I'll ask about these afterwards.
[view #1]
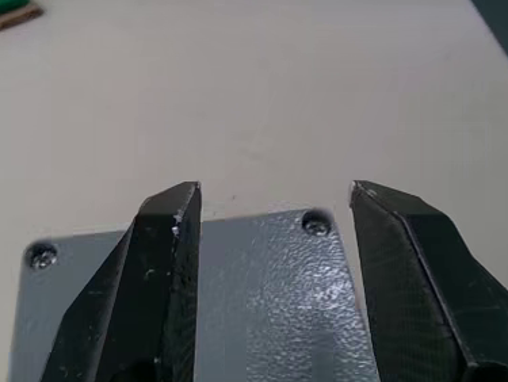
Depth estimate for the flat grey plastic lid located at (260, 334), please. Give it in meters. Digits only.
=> 0.116
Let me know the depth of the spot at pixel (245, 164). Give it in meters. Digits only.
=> 0.214
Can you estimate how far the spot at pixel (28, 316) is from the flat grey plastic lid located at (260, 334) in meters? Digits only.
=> 0.051
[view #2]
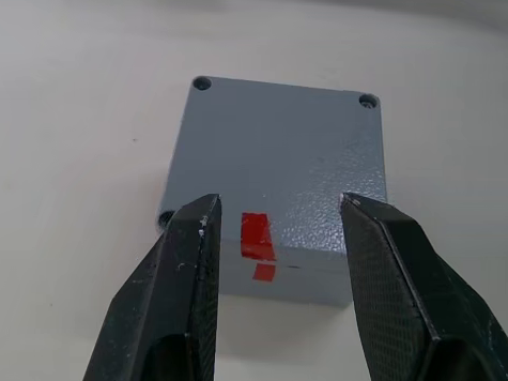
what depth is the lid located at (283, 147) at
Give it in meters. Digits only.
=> 0.152
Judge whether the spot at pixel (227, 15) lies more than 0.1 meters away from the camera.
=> Yes
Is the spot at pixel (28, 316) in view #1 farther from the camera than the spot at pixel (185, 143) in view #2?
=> No
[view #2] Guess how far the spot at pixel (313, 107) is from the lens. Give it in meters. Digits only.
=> 0.163
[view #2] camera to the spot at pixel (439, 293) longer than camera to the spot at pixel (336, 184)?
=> No
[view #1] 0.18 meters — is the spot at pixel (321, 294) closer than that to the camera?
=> Yes
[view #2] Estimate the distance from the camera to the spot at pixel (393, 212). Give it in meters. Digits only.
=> 0.081
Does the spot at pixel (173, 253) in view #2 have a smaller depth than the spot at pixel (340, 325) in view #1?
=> Yes
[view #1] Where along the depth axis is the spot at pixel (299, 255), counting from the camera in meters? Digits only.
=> 0.128
